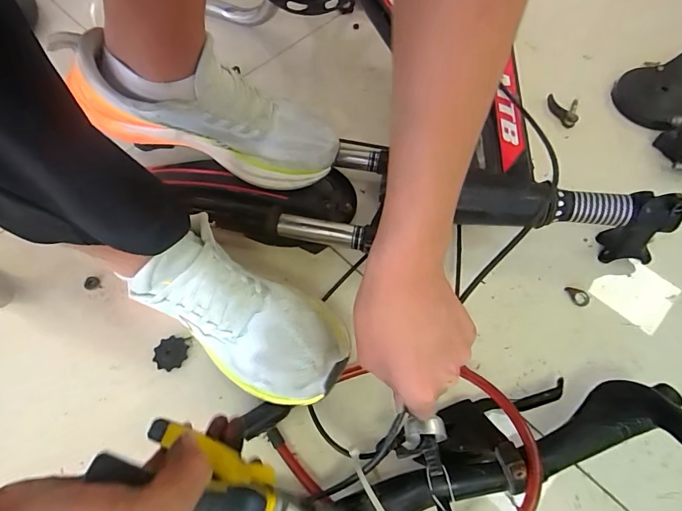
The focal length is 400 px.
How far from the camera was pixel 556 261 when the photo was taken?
0.46 m

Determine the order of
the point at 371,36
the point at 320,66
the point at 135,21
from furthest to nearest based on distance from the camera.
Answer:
1. the point at 320,66
2. the point at 371,36
3. the point at 135,21

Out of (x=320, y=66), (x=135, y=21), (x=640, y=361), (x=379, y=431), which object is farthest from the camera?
(x=320, y=66)

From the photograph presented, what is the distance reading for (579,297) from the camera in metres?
0.45

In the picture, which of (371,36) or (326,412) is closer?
(326,412)

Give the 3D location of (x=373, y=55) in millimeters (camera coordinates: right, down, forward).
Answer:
(51, -320, 632)

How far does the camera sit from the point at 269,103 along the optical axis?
0.41 m

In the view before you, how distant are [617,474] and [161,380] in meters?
0.44

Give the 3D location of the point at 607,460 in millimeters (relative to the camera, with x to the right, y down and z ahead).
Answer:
(243, 187, 374)

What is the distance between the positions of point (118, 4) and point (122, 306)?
11.71 inches

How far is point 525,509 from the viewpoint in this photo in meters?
0.31

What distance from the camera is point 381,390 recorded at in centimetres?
40.0

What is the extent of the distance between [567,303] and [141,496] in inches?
17.38

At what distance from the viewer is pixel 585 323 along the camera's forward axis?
17.39 inches

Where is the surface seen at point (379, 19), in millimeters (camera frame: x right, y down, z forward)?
(47, -289, 486)

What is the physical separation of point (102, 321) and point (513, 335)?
1.467ft

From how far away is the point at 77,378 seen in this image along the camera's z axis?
41.6cm

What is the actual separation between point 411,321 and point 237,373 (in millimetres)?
177

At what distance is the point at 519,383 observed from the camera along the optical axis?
409 millimetres

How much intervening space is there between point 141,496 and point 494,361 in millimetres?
353

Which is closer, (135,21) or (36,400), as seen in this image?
(135,21)

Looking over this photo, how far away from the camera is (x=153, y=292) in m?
0.33
